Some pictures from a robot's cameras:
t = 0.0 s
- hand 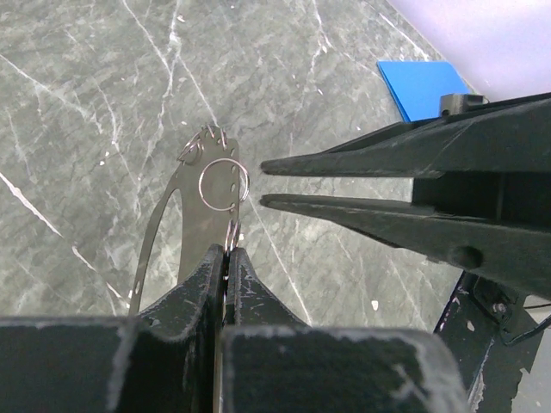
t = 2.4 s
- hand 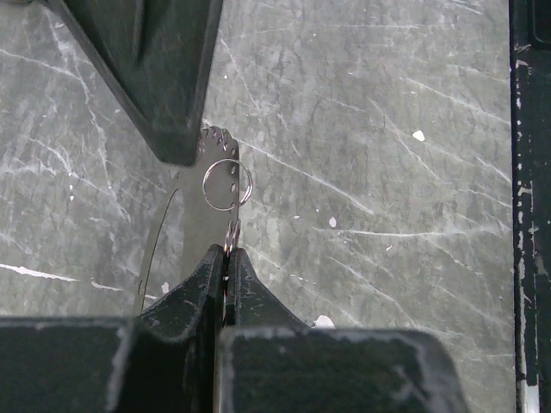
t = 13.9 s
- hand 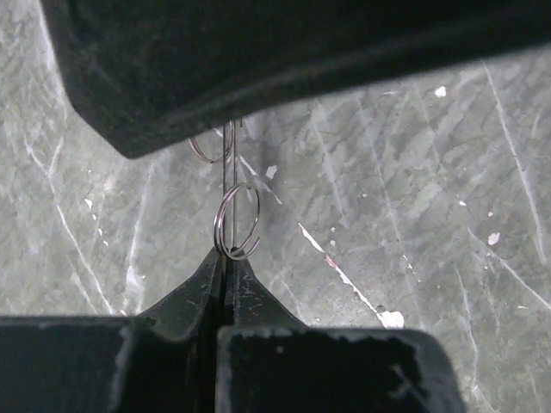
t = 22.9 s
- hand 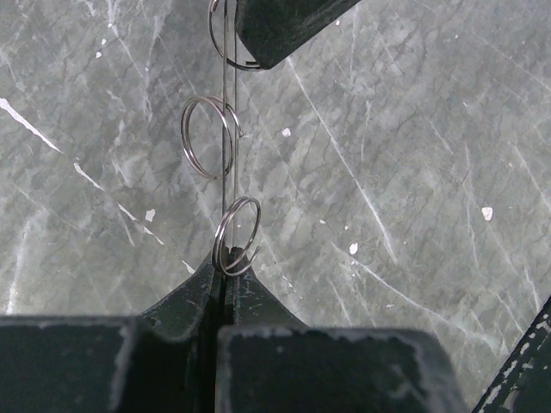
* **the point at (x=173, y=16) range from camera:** 26.8cm
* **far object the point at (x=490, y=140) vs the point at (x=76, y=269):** The point at (x=490, y=140)
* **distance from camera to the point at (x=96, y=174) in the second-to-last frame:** 24.7cm
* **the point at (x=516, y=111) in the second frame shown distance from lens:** 32.7cm
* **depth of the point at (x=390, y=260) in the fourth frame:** 26.9cm
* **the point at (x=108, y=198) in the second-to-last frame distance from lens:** 24.8cm
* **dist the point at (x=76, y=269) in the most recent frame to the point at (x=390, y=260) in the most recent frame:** 21.4cm
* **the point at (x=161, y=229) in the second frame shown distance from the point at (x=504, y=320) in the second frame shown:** 26.5cm
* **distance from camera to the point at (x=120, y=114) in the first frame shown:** 35.0cm
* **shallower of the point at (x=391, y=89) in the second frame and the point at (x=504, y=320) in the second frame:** The point at (x=504, y=320) in the second frame
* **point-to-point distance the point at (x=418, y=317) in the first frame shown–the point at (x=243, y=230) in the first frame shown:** 21.8cm
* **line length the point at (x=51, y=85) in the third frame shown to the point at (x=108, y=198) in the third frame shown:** 8.7cm
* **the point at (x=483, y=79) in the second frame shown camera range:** 34.0cm
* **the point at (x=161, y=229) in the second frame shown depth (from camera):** 30.4cm
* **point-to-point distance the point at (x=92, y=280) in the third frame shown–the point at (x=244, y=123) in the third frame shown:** 15.4cm
